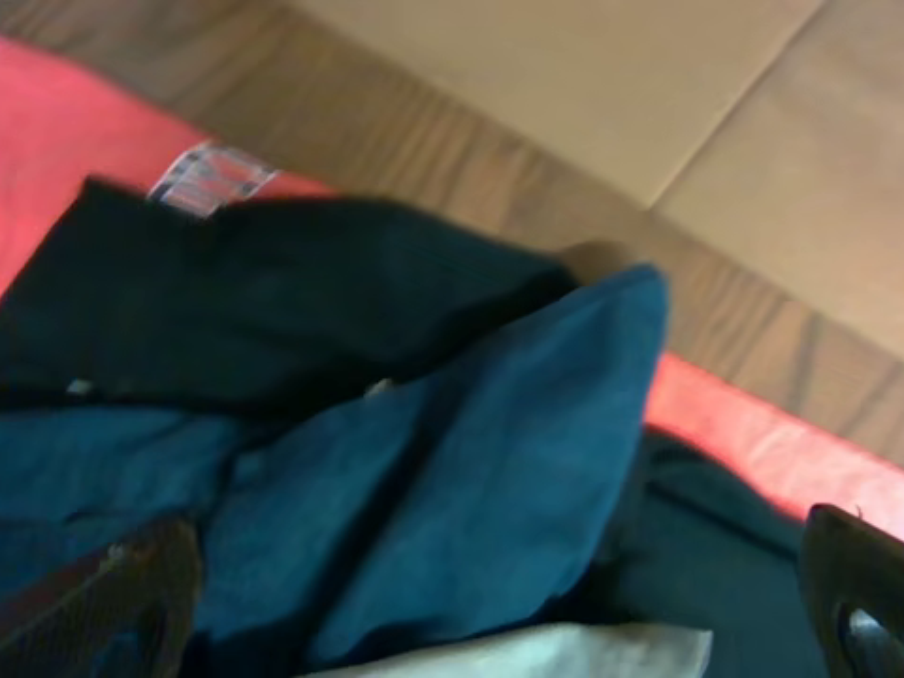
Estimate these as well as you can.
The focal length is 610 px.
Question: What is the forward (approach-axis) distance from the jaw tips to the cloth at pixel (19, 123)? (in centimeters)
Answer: 29 cm

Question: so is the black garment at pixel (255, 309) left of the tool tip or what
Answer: yes

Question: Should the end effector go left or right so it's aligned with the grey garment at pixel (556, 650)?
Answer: right

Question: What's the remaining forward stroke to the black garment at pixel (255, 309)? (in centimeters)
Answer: 24 cm

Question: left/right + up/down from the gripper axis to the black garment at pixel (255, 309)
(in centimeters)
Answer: 13 cm to the left / 5 cm down

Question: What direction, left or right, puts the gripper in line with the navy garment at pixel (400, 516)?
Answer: left

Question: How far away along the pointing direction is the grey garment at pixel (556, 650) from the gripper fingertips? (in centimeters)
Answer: 11 cm

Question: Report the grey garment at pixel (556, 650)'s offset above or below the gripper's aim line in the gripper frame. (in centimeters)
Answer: 16 cm down

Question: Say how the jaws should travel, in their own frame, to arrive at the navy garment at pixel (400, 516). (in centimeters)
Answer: 4 cm to the left / 11 cm down / 13 cm forward

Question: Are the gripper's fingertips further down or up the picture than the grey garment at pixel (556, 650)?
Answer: up

